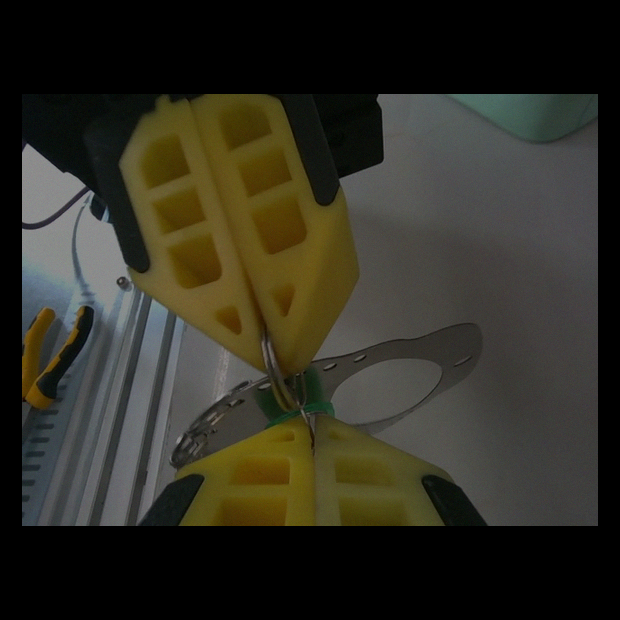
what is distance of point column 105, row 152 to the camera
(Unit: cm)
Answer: around 8.0 centimeters
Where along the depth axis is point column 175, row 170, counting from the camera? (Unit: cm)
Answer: around 8.4 centimeters
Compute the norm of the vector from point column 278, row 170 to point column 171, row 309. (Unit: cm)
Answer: around 3.9 centimeters
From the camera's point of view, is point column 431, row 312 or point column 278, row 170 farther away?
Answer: point column 431, row 312
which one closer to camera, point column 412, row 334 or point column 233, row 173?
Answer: point column 233, row 173
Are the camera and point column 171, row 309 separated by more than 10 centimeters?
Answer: no
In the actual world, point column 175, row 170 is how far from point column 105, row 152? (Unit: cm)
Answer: around 1.5 centimeters
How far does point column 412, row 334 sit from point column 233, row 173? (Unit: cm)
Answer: around 25.3 centimeters
